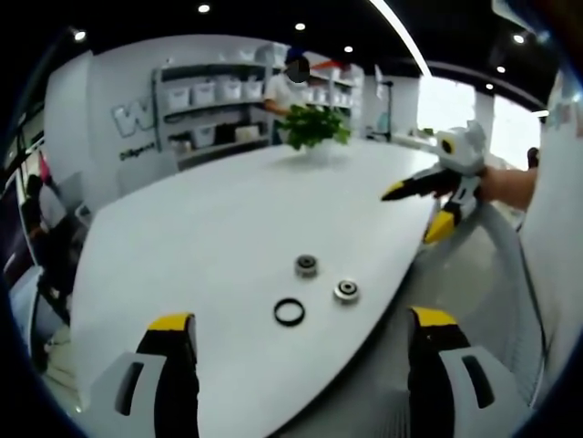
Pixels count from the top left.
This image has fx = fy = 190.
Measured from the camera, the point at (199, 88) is 1529 millimetres away.
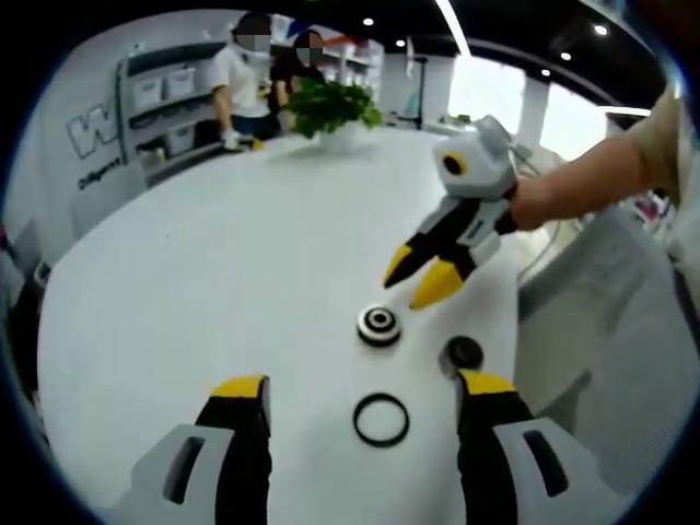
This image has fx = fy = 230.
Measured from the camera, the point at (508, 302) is 259 millimetres away.
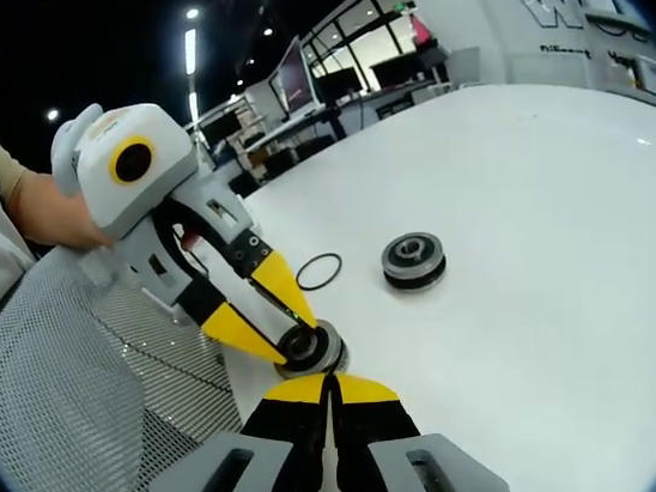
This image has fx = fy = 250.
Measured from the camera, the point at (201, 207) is 137 millimetres away.
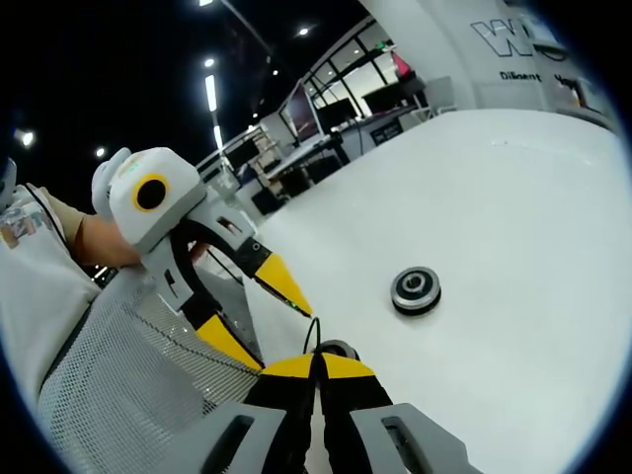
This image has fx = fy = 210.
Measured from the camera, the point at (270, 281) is 138 millimetres away.
